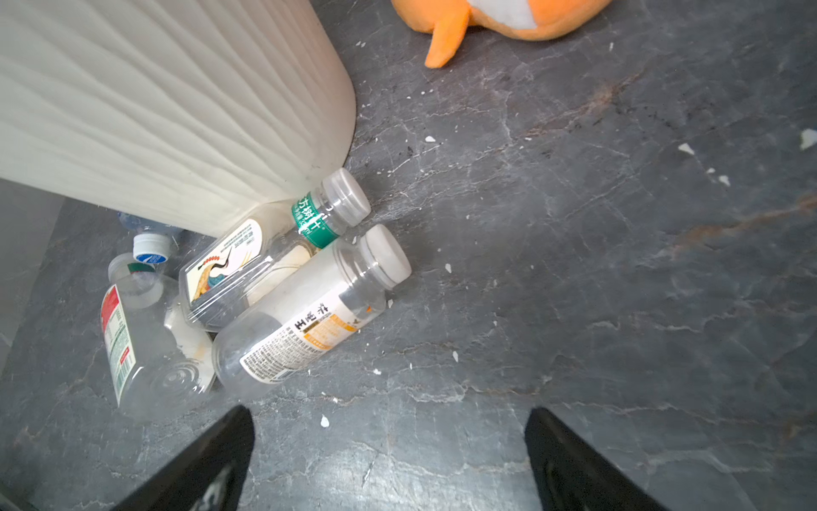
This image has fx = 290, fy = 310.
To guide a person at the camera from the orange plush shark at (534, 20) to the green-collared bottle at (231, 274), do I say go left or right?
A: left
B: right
A
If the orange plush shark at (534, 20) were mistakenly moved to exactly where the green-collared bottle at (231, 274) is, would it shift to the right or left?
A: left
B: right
A
